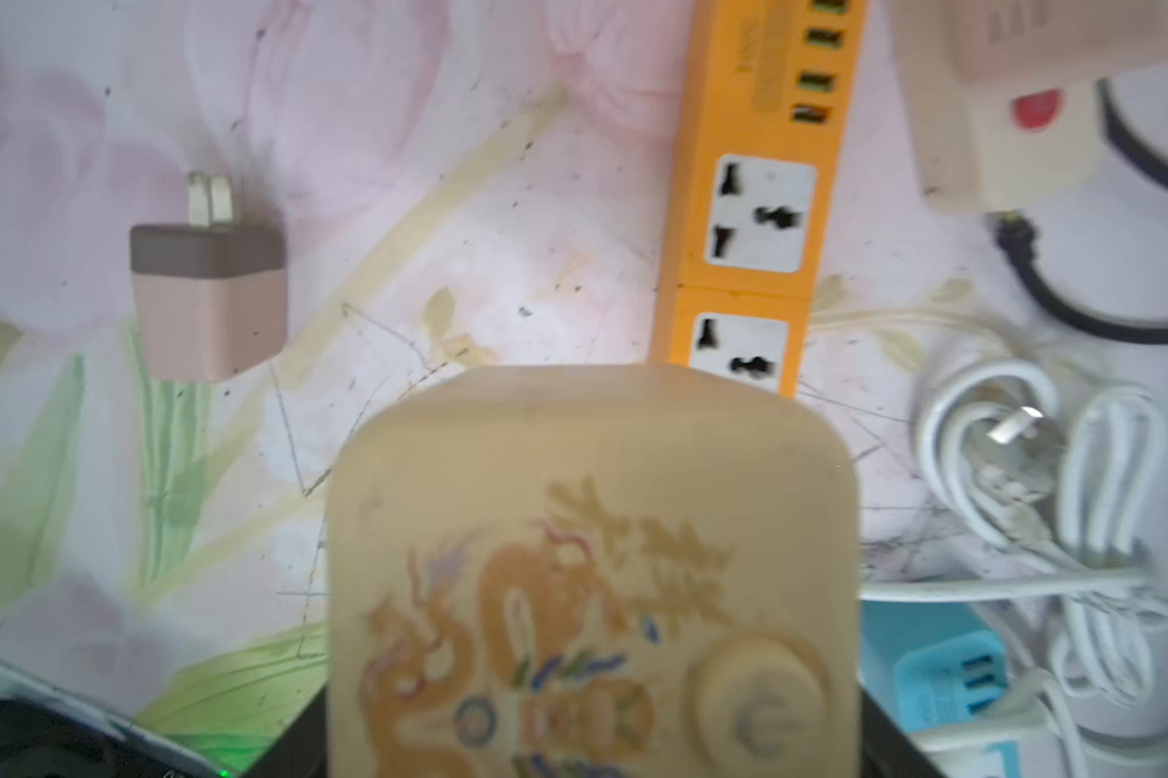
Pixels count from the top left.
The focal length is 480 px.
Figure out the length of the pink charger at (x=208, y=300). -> 6.5 cm
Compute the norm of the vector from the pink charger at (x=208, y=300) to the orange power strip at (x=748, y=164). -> 17.1 cm
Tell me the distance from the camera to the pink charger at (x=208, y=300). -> 14.5 cm
